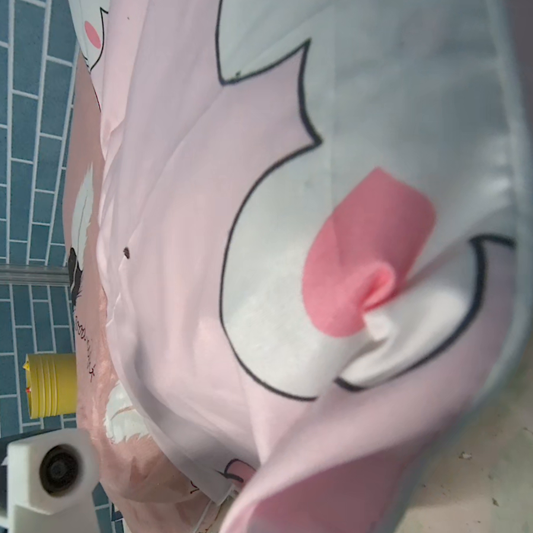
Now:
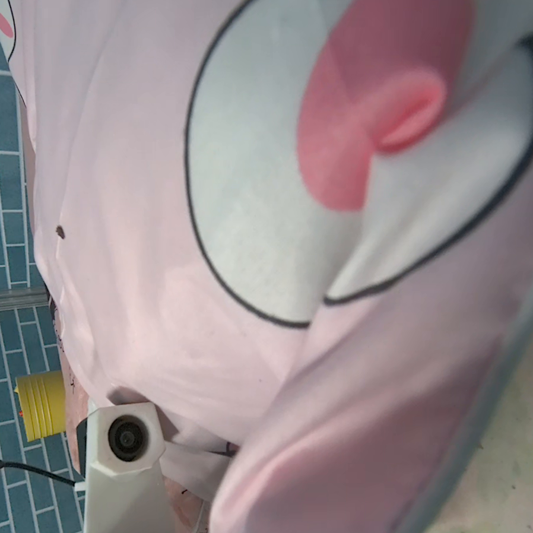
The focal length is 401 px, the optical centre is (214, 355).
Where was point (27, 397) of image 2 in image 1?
[36, 376]
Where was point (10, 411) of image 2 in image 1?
[13, 385]
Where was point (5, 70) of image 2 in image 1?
[66, 61]
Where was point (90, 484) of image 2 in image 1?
moved
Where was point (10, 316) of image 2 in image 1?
[24, 291]
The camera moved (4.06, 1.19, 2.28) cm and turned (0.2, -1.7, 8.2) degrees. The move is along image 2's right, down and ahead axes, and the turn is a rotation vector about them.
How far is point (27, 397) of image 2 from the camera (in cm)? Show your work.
Match in image 1: (36, 376)
Lens distortion: small
Corrected for the turn = (36, 376) rotated by (-0.2, 1.7, -8.2) degrees = (55, 401)
Disparity in x = 55 - 27 = 28 px
Pixels from centre = 55 - 214 = -159 px
Depth = (focal length * move right - pixels from centre * move ahead) / disparity = (401 * 4.06 - (-159) * 2.28) / 28 = (1628.06 - (-362.52)) / 28 = 1990.58 / 28 = 71.1 cm
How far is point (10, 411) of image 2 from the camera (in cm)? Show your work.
Match in image 1: (13, 385)
Lens distortion: small
Corrected for the turn = (13, 385) rotated by (-0.2, 1.7, -8.2) degrees = (34, 413)
Disparity in x = 34 - 10 = 24 px
Pixels from centre = 34 - 214 = -180 px
Depth = (focal length * move right - pixels from centre * move ahead) / disparity = (401 * 4.06 - (-180) * 2.28) / 24 = (1628.06 - (-410.4)) / 24 = 2038.46 / 24 = 84.9 cm
